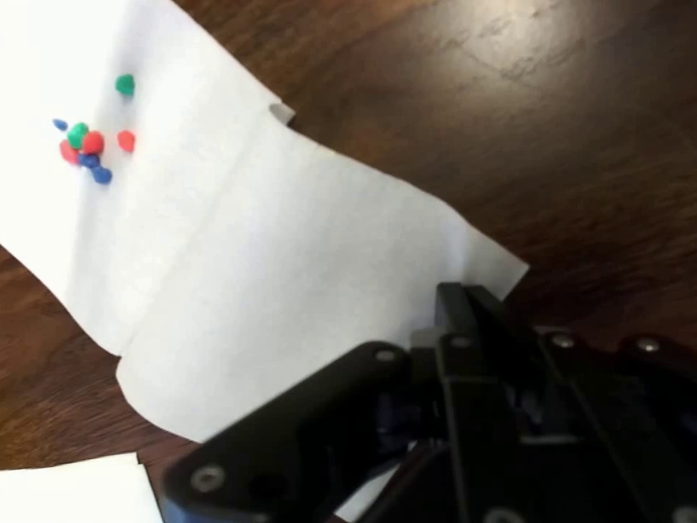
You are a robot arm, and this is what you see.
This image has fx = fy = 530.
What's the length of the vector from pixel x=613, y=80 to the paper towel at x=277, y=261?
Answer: Looks like 0.114 m.
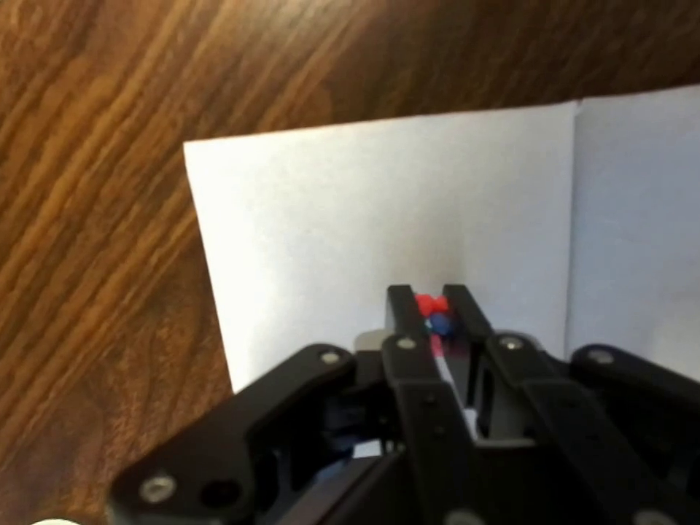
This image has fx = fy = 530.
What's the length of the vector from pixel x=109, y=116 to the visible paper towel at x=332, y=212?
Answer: Looks like 0.070 m.
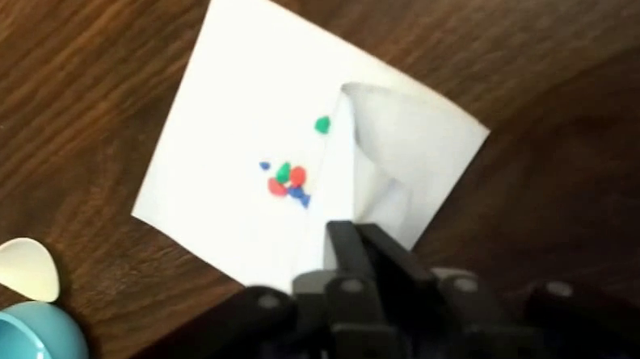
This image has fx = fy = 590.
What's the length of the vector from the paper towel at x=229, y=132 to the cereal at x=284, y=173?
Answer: Looks like 0.029 m.
